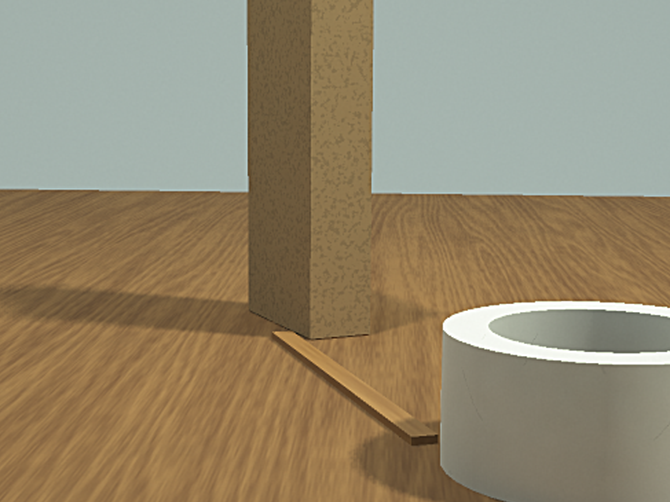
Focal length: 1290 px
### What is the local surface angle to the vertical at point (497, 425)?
0 degrees

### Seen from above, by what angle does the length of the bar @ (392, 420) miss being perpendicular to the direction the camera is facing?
72 degrees

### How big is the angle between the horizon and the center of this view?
8 degrees

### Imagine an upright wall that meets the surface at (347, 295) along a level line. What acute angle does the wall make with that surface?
0 degrees

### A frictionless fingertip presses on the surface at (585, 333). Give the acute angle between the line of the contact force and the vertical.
90 degrees

